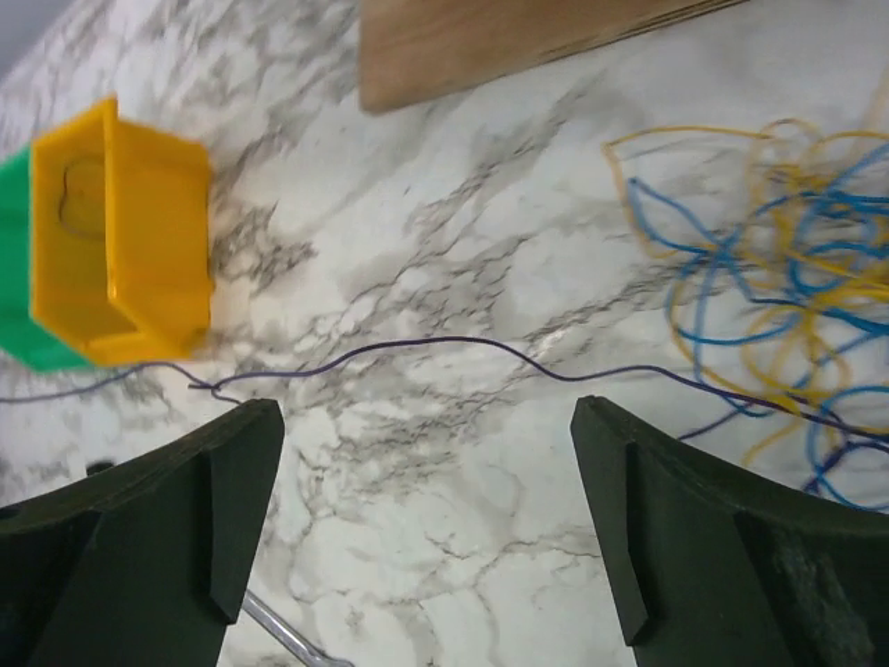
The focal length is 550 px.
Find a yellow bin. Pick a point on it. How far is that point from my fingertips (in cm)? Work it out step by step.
Where the fingertips would meet: pixel (425, 408), depth ≈ 14.9 cm
Yellow bin: pixel (121, 285), depth ≈ 35.7 cm
Forward = object depth - fingertip depth = 35.7 - 14.9 = 20.8 cm
Right of the fingertips ≈ -21.0 cm
Down from the fingertips ≈ -5.3 cm
Distance = √(forward² + right² + down²) = √(20.8² + (-21.0)² + (-5.3)²) = 30.0 cm
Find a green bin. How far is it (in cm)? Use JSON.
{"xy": [25, 339], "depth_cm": 50.3}
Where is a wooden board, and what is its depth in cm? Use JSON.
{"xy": [427, 49], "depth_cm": 30.4}
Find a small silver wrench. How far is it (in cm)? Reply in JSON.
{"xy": [257, 610], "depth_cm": 38.2}
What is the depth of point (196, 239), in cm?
41.9
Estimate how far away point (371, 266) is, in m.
0.337
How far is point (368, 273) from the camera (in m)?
0.338
